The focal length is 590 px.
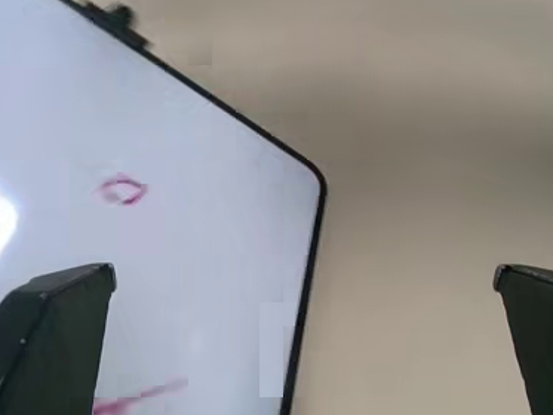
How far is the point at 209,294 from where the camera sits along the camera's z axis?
0.225 metres

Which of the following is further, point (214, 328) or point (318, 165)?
point (318, 165)

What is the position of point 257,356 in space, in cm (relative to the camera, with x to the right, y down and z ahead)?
(-0.7, 5.7, 22.2)

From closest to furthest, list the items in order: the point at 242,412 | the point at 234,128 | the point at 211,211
1. the point at 242,412
2. the point at 211,211
3. the point at 234,128

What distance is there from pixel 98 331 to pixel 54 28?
0.654 feet

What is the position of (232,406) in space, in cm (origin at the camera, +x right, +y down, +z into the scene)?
(-1.6, 7.0, 20.3)

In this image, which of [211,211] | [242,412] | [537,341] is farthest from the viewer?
[211,211]

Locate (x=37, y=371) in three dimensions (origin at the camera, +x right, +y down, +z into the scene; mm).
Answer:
(-29, 20, 69)

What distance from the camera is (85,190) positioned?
0.217 metres

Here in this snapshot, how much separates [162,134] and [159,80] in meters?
0.035

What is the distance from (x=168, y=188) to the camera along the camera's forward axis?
0.797 ft

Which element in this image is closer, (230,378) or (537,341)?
(537,341)

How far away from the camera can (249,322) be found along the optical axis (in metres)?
0.228

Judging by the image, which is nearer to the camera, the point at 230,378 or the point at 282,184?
the point at 230,378

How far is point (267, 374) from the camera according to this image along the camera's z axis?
220 millimetres

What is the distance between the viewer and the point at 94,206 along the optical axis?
215 mm

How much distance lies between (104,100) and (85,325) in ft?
0.585

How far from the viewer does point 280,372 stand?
22.4 centimetres

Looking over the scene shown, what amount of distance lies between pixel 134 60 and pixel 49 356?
0.226 m

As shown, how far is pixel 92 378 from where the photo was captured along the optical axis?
0.091 m

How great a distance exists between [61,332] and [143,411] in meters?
0.116

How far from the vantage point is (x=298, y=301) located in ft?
0.824
